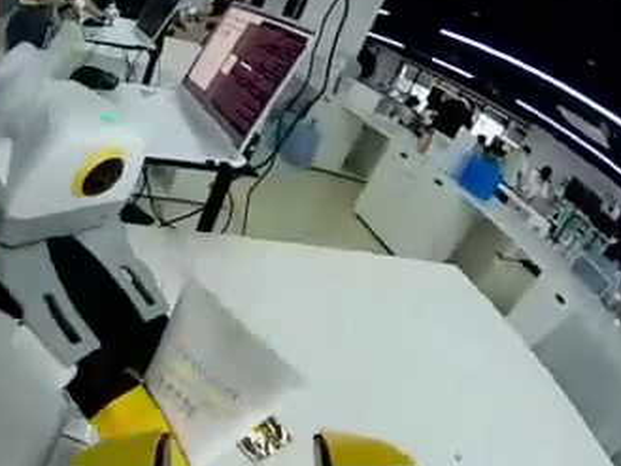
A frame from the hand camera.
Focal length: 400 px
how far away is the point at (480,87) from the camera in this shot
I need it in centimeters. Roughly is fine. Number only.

532

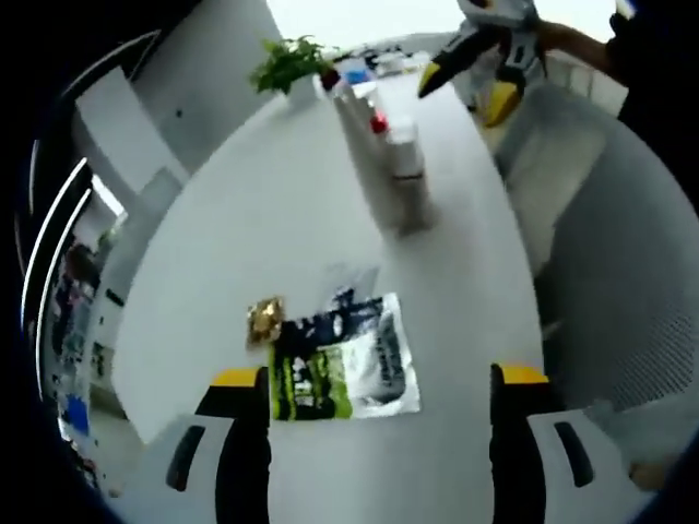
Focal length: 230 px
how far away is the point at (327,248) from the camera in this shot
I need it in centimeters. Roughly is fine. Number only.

30

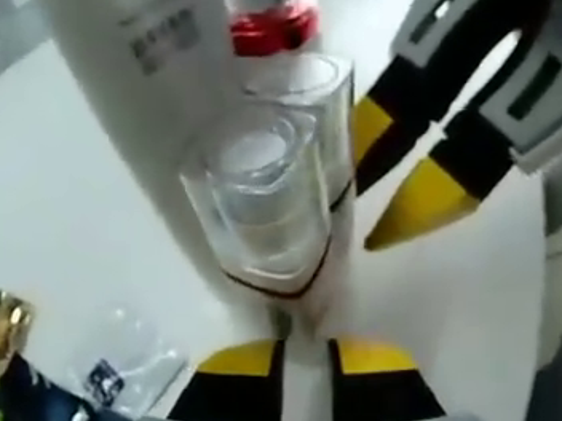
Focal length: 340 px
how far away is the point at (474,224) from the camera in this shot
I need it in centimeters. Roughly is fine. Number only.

19

